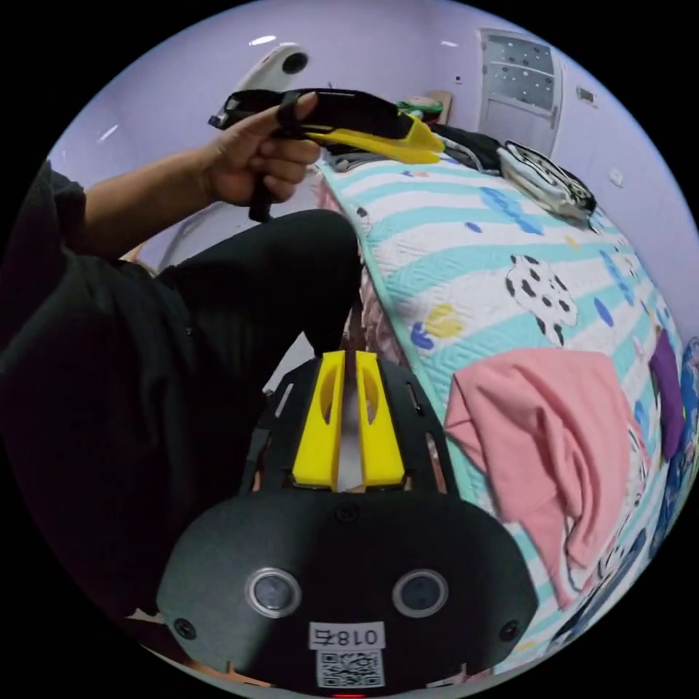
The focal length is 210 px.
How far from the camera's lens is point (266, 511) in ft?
0.14

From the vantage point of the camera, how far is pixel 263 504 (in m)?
0.04

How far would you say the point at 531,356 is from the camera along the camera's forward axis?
16.1 cm

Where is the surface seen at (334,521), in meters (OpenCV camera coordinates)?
(-0.004, 0.042, 0.042)

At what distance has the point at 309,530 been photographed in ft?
0.13

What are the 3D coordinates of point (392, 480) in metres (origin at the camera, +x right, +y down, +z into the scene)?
(0.013, 0.040, 0.059)

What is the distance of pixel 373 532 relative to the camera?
4.0 centimetres

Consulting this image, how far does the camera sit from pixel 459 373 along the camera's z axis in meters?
0.19

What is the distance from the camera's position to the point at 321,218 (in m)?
0.28

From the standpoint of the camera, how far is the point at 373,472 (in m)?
0.06

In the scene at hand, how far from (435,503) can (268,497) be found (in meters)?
0.05

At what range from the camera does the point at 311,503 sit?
4.6 cm

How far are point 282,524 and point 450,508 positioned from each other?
4.5 cm

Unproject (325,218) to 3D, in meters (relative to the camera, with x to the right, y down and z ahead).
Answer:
(-0.042, -0.213, 0.276)
